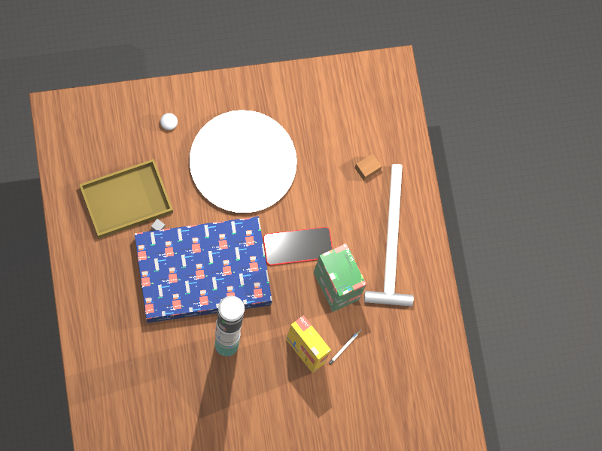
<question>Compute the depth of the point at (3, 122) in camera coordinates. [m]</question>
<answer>about 4.68 m</answer>
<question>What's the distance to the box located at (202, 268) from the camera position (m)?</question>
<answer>about 3.78 m</answer>
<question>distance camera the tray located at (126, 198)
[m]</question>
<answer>about 3.86 m</answer>
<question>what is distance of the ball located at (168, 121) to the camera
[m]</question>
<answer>about 3.88 m</answer>
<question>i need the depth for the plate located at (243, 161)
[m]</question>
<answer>about 3.90 m</answer>
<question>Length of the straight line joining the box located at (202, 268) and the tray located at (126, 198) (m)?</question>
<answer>about 0.25 m</answer>
